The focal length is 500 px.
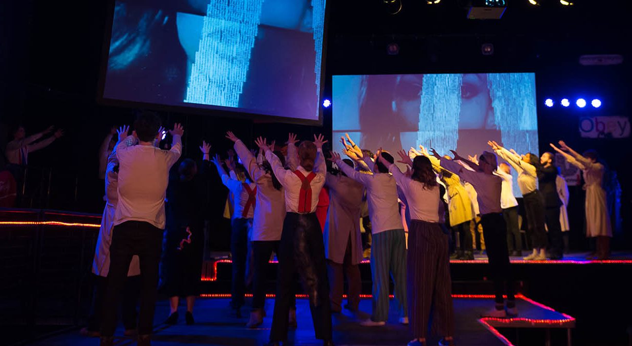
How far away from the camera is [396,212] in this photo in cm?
517

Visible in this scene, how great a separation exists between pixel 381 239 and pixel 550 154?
14.5 ft

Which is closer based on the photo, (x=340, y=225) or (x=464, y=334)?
(x=464, y=334)

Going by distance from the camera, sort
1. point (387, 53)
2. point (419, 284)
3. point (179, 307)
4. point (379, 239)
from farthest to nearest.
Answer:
1. point (387, 53)
2. point (179, 307)
3. point (379, 239)
4. point (419, 284)

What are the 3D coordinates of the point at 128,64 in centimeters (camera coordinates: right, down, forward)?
(-252, -146, 671)

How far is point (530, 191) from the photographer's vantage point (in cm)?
804

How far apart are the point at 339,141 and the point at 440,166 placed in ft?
12.3

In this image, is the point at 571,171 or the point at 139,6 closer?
the point at 139,6

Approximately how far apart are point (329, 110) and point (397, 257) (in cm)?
680

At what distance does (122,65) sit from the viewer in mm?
6664

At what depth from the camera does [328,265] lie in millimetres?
5690

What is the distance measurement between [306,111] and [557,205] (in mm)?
4443

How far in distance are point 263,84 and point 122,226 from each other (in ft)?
14.4

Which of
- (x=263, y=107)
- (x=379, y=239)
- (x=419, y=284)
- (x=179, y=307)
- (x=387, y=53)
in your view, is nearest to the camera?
(x=419, y=284)

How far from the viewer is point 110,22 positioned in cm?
665

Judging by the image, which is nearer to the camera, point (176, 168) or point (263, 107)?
point (176, 168)

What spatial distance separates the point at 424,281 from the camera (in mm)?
4322

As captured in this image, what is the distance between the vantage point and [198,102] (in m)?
7.06

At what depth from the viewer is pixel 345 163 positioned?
5.62 metres

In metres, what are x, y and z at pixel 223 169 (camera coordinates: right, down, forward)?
(-1.05, -0.04, 5.66)

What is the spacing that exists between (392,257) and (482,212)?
1155mm

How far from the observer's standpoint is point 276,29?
7591 millimetres

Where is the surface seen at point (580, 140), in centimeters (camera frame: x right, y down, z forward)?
(616, -75, 1168)
